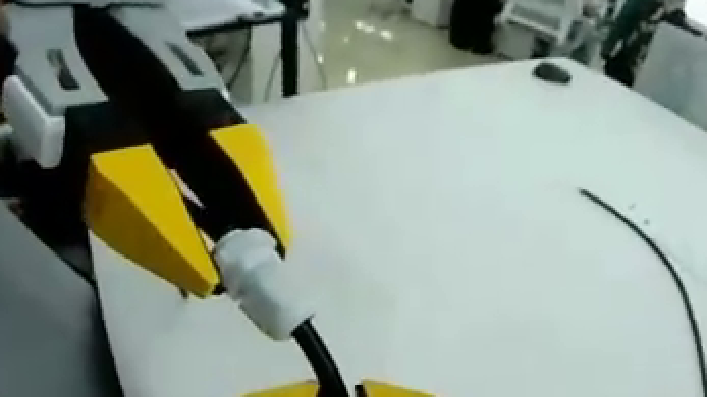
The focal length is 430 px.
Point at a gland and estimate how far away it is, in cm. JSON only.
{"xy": [255, 279], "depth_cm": 10.8}
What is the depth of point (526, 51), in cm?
306.3
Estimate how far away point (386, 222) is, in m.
0.443
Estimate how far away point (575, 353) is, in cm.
30.2
